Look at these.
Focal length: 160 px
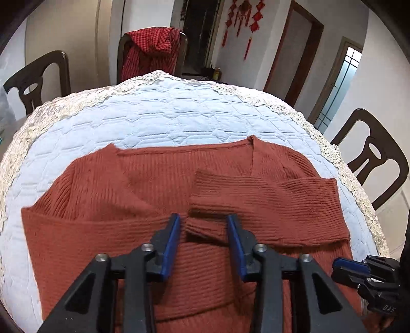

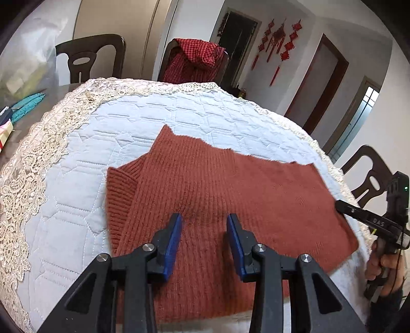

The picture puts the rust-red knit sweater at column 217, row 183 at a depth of 6.5 inches.
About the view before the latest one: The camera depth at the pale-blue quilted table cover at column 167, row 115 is 9.2 inches.
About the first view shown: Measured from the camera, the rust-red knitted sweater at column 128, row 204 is 4.7 inches away.
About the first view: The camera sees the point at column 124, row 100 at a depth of 9.9 inches.
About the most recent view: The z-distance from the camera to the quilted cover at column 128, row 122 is 8.7 inches.
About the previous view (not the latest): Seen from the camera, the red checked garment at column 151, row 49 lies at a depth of 21.7 inches.
